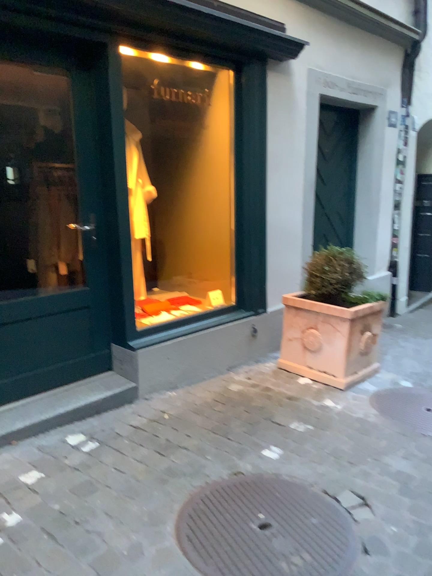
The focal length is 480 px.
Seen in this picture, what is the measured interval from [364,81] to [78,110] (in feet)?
9.22

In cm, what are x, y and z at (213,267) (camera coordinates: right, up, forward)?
(-1, 12, 417)

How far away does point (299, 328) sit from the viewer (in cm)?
344

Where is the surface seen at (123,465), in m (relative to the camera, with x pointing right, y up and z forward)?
(-0.43, -0.87, 2.25)

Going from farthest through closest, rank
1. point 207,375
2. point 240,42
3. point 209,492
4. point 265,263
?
point 265,263 → point 207,375 → point 240,42 → point 209,492

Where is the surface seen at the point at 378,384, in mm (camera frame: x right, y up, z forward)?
(1149, -727, 3357)

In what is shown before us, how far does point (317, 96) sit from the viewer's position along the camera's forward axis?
3.98 meters

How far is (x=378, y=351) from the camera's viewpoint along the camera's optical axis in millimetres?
4023

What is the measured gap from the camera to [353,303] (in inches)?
129

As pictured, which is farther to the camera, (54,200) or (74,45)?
(54,200)

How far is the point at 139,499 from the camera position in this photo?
6.57 ft

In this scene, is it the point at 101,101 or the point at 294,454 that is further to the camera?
the point at 101,101

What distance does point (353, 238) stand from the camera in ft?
16.3

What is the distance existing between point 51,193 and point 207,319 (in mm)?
1661

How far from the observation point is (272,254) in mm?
3699

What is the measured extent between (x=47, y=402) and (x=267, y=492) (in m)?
1.37

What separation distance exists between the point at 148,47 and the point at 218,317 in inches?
70.9

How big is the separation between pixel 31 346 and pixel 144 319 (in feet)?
2.52

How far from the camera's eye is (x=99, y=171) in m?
2.88

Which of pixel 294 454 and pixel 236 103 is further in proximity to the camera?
pixel 236 103

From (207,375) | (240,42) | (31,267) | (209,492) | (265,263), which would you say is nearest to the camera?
(209,492)

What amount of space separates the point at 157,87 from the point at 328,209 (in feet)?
7.85

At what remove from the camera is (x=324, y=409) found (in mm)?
2930
